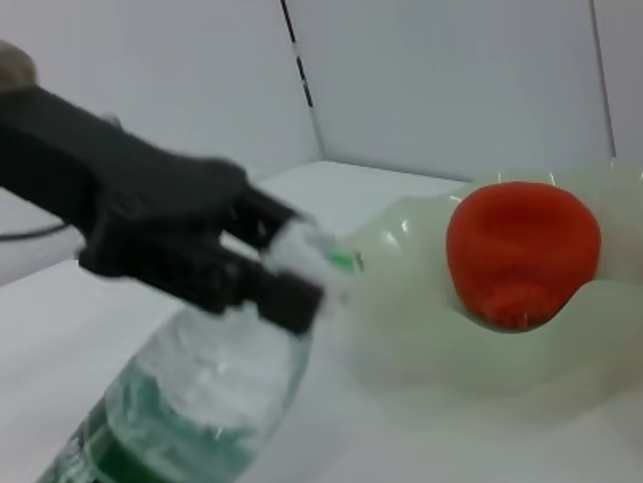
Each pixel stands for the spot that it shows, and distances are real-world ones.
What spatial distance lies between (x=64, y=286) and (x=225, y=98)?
0.813 ft

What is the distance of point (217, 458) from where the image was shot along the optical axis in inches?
13.96

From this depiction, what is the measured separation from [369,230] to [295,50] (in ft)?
1.408

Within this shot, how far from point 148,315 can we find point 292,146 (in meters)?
0.340

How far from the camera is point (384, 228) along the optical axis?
1.921 feet

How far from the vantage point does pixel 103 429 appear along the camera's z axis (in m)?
0.360

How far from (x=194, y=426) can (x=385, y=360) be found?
20.2 centimetres

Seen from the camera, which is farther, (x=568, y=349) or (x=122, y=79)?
(x=122, y=79)

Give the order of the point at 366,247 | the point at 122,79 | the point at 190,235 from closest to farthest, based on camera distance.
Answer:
the point at 190,235
the point at 366,247
the point at 122,79

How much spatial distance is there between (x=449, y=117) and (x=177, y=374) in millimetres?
488

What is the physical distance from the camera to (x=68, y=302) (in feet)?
2.525

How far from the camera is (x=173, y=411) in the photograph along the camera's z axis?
0.352m

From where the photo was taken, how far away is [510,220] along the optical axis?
20.67 inches

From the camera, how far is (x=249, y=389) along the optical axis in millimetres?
358

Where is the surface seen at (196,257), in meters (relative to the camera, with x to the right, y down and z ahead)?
(-0.043, 0.006, 0.343)

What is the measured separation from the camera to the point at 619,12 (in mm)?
600

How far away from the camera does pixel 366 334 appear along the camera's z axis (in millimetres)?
568

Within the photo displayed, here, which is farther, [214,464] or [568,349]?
[568,349]

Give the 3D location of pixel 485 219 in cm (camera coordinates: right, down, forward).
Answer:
(9.0, -1.2, 52.9)

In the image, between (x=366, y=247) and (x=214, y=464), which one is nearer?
(x=214, y=464)

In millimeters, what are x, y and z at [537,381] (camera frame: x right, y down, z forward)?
(106, 69, 470)

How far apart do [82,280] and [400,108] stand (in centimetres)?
30.4

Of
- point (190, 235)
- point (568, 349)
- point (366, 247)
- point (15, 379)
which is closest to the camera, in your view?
point (190, 235)
